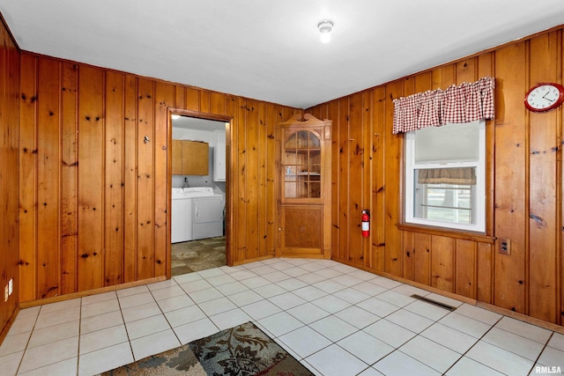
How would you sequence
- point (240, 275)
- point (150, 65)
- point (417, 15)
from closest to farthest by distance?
1. point (417, 15)
2. point (150, 65)
3. point (240, 275)

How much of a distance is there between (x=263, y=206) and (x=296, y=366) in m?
2.64

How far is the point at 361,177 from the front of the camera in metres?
3.81

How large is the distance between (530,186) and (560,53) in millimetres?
1069

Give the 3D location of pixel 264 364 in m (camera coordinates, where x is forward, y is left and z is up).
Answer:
(1.86, 0.11, -1.17)

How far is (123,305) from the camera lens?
2717mm

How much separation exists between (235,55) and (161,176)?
1660 millimetres

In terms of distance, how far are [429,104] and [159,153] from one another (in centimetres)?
308

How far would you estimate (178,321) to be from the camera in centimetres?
241

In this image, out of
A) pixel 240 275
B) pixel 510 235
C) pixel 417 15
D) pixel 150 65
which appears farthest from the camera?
pixel 240 275

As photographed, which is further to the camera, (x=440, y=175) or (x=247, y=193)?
(x=247, y=193)

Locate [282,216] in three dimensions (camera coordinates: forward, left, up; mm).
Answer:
(4434, -7, -442)

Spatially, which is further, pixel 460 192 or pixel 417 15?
pixel 460 192

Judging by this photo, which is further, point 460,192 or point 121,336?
point 460,192

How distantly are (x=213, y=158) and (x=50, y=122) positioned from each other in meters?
3.81

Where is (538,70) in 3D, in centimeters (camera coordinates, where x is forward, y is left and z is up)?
(235, -213, 98)

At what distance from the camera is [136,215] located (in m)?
3.25

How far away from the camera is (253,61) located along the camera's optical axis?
9.46ft

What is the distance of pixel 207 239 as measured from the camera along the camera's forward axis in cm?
568

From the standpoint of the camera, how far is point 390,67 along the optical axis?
119 inches

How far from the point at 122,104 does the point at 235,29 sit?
1.67 metres

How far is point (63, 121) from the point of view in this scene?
2826 millimetres

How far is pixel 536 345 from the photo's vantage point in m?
2.07
